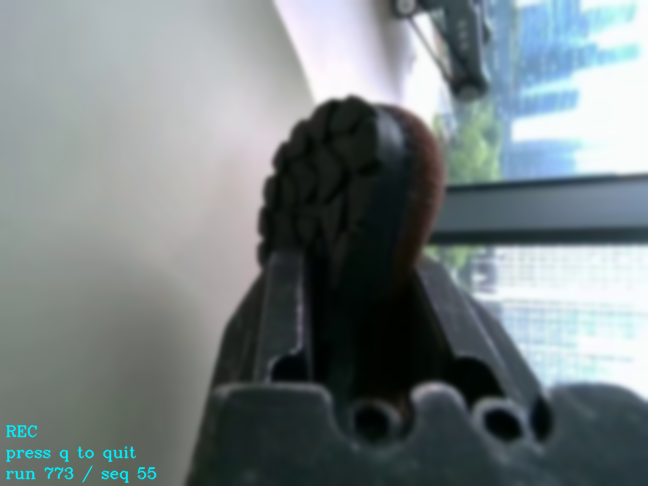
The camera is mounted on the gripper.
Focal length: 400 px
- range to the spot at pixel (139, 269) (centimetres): 10.8
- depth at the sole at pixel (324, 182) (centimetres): 8.7
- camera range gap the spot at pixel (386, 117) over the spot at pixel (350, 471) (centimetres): 3.0
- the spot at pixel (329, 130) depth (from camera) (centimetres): 9.1
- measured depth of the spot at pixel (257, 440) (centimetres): 5.1
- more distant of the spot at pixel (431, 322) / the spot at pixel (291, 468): spot at pixel (431, 322)
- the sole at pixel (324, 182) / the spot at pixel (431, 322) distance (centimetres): 3.7
